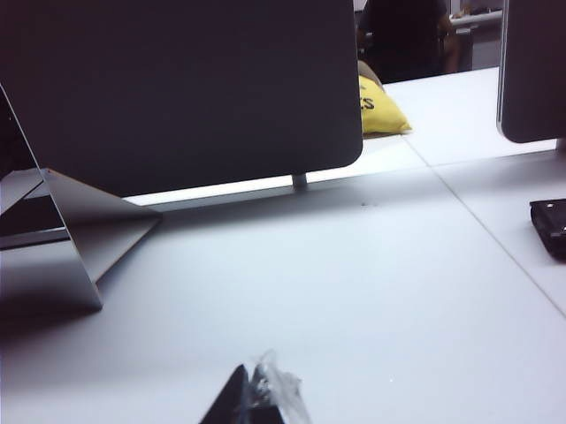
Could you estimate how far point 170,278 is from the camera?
449 mm

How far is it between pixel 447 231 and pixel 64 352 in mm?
405

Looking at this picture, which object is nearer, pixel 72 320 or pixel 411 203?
pixel 72 320

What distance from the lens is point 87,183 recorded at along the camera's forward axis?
0.625m

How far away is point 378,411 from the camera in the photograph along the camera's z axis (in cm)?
26.5

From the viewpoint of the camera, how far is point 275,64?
22.04 inches

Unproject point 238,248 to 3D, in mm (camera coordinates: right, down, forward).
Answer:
(-60, 46, 487)

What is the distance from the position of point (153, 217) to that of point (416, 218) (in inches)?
14.67

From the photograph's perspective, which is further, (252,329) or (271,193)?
(271,193)

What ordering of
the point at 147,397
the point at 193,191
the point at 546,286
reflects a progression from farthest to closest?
the point at 193,191 → the point at 546,286 → the point at 147,397

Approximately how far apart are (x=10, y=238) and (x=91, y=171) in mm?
262

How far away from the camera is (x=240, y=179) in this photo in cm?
63.0

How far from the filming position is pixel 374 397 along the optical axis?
27.5 cm

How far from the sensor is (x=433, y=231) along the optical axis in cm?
45.8

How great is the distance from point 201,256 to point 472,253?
11.86 inches

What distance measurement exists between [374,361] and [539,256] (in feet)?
0.685

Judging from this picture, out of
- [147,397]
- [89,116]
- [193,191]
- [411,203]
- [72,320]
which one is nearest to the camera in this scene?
[147,397]

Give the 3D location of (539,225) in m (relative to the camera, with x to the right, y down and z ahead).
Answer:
(0.258, 0.015, 0.416)

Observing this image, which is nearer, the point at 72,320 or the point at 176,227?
the point at 72,320

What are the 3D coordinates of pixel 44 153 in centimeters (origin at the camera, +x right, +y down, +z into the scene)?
(-36.5, -8.6, 60.6)

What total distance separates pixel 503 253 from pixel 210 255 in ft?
1.042

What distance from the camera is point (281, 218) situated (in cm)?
54.6

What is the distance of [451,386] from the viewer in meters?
0.274
